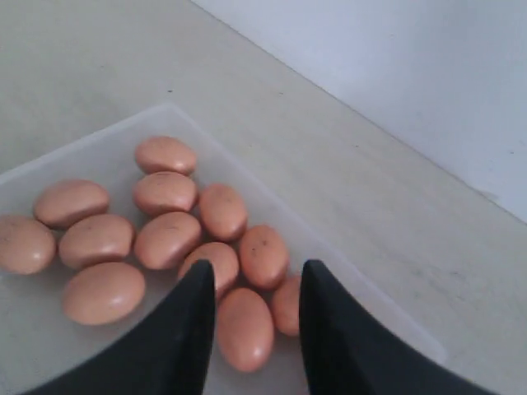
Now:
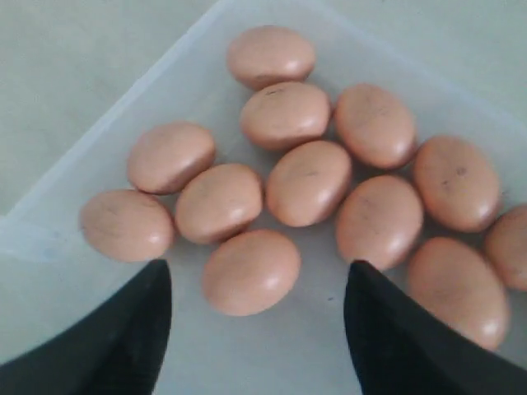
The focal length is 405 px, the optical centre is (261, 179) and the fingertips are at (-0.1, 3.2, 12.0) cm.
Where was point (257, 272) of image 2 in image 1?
[108, 290]
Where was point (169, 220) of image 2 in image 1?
[54, 245]
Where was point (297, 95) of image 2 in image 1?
[177, 180]
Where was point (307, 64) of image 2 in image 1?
[190, 166]
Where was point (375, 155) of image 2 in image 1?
[217, 228]
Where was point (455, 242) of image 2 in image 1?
[252, 292]
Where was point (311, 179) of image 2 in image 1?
[170, 232]
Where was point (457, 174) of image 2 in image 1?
[262, 244]
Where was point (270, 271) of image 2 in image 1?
[119, 291]
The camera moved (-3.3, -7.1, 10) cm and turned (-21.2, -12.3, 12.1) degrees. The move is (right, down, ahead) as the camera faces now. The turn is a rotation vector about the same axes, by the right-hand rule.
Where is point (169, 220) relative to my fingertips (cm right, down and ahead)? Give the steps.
In image 1: (54, 245)
Lens distortion: small
Corrected for the turn = (54, 245) rotated by (21.2, 12.3, -12.1) degrees = (157, 125)
Shift in y = 125 - 220 = -95 px
Pixels from centre = 125 - 179 = -54 px
Depth = (focal length · move down - pixels from centre · move ahead) / shift = (405 · (-7.1) - (-54) · 10) / (-95) = (-2875.5 - (-540)) / (-95) = -2335.5 / (-95) = 24.6 cm
Right of the camera = (x - centre x) · depth / focal length = (169 - 261) · 24.6 / 405 = -5.6 cm
Down from the camera = (y - centre y) · depth / focal length = (220 - 179) · 24.6 / 405 = 2.5 cm
Offset = (right, down, depth) - fingertips = (-5.6, 2.5, 24.6) - (-0.1, 3.2, 12.0) = (-5.5, -0.7, 12.6) cm
Between the fingers? no
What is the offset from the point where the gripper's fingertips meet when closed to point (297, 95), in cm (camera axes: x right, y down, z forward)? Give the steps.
In image 1: (177, 180)
Lens distortion: small
Corrected for the turn = (177, 180) rotated by (21.2, 12.3, -12.1) degrees = (249, 35)
Shift in y = 35 - 95 = -60 px
Pixels from centre = 35 - 179 = -144 px
Depth = (focal length · move down - pixels from centre · move ahead) / shift = (405 · (-7.1) - (-144) · 10) / (-60) = (-2875.5 - (-1440)) / (-60) = -1435.5 / (-60) = 23.9 cm
Right of the camera = (x - centre x) · depth / focal length = (297 - 261) · 23.9 / 405 = 2.1 cm
Down from the camera = (y - centre y) · depth / focal length = (95 - 179) · 23.9 / 405 = -5.0 cm
Offset = (right, down, depth) - fingertips = (2.1, -5.0, 23.9) - (-0.1, 3.2, 12.0) = (2.2, -8.2, 11.9) cm
Between the fingers? no
